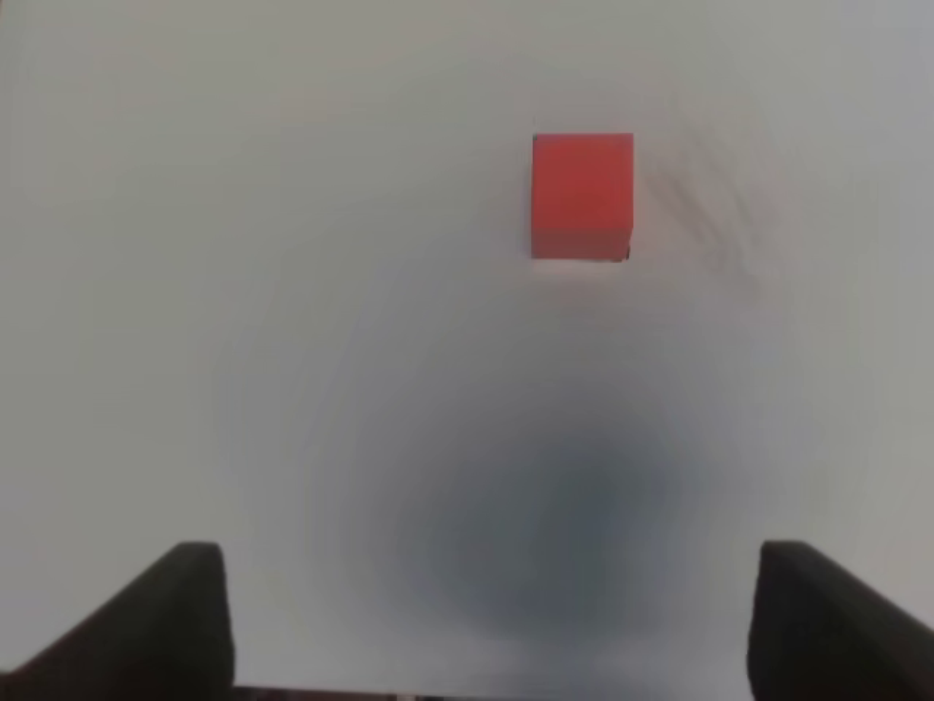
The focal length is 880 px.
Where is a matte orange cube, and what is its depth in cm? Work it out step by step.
Location: (581, 171)
Endpoints: (582, 135), (582, 259)
Size in the image = 259 - 135 = 124 px
Actual size ≈ 5.3 cm
Depth = focal length × actual size / size in the image = 880 × 5.3 / 124 = 37.6 cm
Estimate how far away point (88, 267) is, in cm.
41.4
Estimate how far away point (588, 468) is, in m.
0.370
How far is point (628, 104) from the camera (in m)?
0.401
